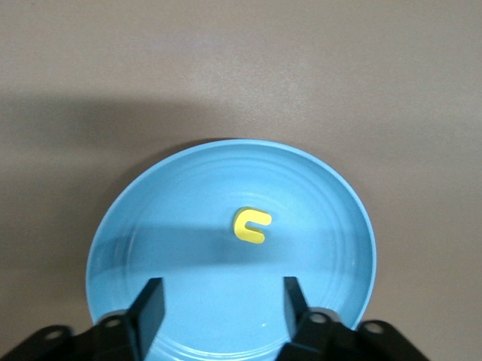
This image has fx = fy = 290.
Any letter in view?
yes

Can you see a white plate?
no

Alignment to the plate near x=151, y=226, two components please: lateral and vertical. (in inches)
2.0 to the left; 1.0 up

